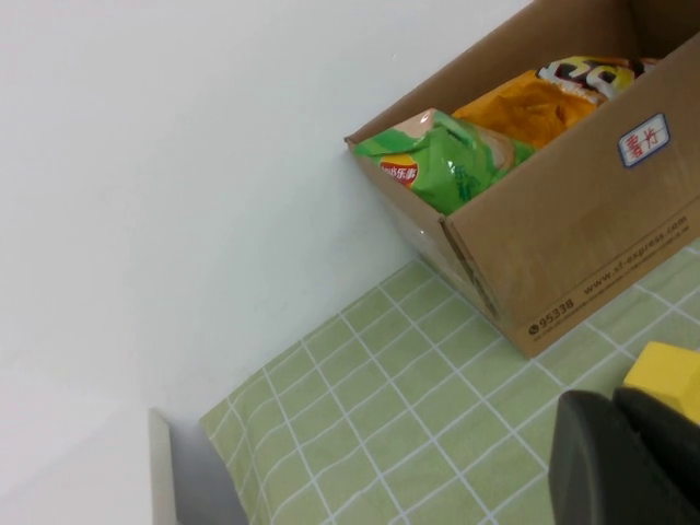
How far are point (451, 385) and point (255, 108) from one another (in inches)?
11.42

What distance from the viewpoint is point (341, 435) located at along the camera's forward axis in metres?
0.56

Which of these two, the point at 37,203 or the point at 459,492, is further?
the point at 37,203

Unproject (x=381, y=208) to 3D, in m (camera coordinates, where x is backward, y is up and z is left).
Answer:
(-0.664, 0.063, -0.036)

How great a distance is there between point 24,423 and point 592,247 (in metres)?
0.55

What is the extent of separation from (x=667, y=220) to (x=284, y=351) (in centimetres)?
38.6

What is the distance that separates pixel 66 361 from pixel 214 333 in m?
0.14

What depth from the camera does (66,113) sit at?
53.2cm

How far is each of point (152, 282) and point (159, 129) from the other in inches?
5.82

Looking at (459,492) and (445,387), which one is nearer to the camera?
(459,492)

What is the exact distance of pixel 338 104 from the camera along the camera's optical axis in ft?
1.97

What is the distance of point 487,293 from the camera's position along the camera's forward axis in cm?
47.6

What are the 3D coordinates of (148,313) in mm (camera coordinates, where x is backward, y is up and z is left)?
(-638, -41, 190)

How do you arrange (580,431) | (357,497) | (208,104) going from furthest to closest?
(208,104), (357,497), (580,431)

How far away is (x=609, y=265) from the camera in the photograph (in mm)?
495

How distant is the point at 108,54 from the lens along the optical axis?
52.2 centimetres

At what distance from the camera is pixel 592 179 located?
0.45 m

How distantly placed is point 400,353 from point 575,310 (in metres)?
0.16

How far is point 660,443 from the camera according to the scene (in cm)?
9.2

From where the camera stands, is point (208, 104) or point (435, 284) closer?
point (208, 104)

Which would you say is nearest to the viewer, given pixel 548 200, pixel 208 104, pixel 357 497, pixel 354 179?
pixel 548 200

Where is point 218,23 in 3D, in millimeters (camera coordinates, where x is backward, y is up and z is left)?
(-536, 200, 103)

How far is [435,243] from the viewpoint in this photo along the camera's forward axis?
49.9 centimetres
